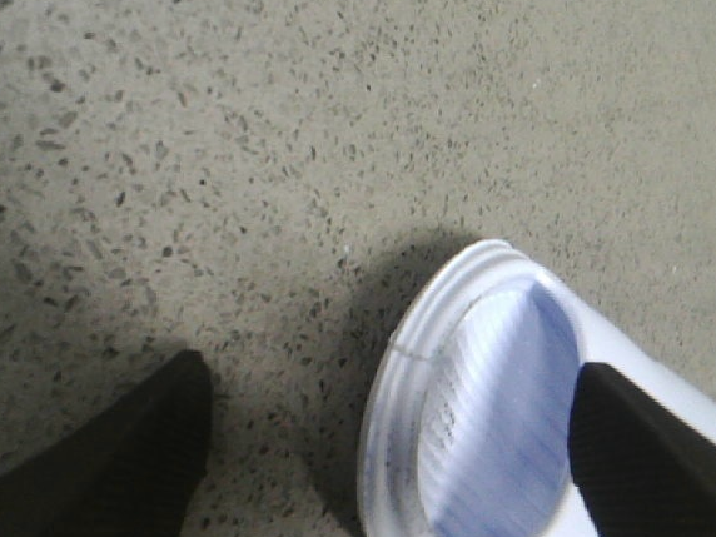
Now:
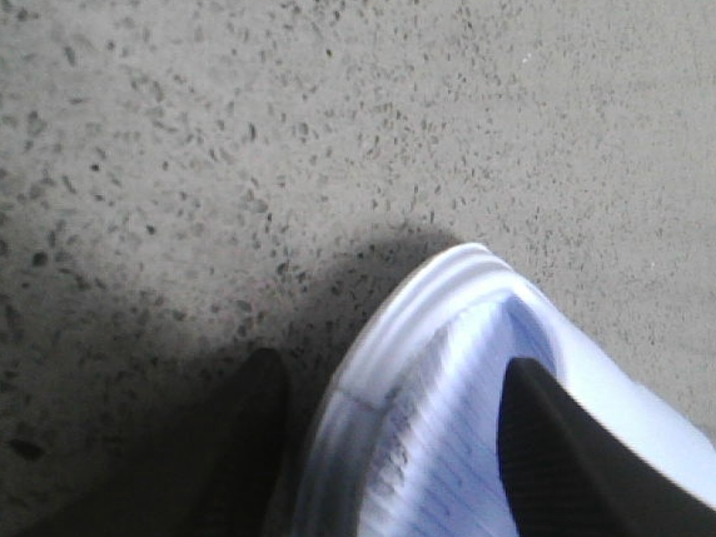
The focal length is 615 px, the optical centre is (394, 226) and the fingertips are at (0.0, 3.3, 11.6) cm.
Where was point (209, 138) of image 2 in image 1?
[282, 158]
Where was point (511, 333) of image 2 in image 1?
[538, 321]
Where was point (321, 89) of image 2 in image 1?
[364, 117]
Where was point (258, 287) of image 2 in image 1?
[323, 278]
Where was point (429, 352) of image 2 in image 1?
[467, 327]
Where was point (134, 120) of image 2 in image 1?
[228, 146]
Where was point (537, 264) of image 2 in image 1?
[560, 265]
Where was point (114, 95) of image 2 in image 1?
[213, 128]
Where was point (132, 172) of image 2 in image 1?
[228, 185]
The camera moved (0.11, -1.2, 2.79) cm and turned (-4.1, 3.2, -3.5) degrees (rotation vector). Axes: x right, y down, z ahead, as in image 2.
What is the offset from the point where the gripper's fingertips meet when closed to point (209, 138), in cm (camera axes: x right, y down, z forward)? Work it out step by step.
Same point in image 1: (282, 158)
Lens distortion: small
Without the rotation = (282, 158) rotated by (4.1, -3.2, 3.5) degrees = (251, 104)
Shift in x = 251 - 209 = 42 px
Pixels from centre = 251 - 394 = -143 px
Depth = (focal length × move right - pixels from centre × move ahead) / shift = (615 × 0.11 - (-143) × 2.79) / 42 = (67.65 - (-398.97)) / 42 = 466.62 / 42 = 11.1 cm
Right of the camera = (x - centre x) × depth / focal length = (209 - 394) × 11.1 / 615 = -3.3 cm
Down from the camera = (y - centre y) × depth / focal length = (138 - 226) × 11.1 / 615 = -1.6 cm
From the fingertips = (right, down, depth) - fingertips = (-3.3, -1.6, 11.1) - (0.0, 3.3, 11.6) = (-3.3, -4.9, -0.5) cm
If I closed now, would that point be between the fingertips? no
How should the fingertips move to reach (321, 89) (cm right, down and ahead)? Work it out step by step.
Same point in image 1: (364, 117)
Lens distortion: small
Without the rotation = (364, 117) rotated by (4.1, -3.2, 3.5) degrees = (337, 68)
Shift in y = 68 - 89 = -21 px
Pixels from centre = 68 - 226 = -158 px
Depth = (focal length × move down - pixels from centre × move ahead) / shift = (615 × (-1.2) - (-158) × 2.79) / (-21) = (-738 - (-440.82)) / (-21) = -297.18 / (-21) = 14.2 cm
Right of the camera = (x - centre x) × depth / focal length = (321 - 394) × 14.2 / 615 = -1.7 cm
Down from the camera = (y - centre y) × depth / focal length = (89 - 226) × 14.2 / 615 = -3.2 cm
From the fingertips = (right, down, depth) - fingertips = (-1.7, -3.2, 14.2) - (0.0, 3.3, 11.6) = (-1.7, -6.5, 2.6) cm
If I closed now, would that point be between the fingertips? no
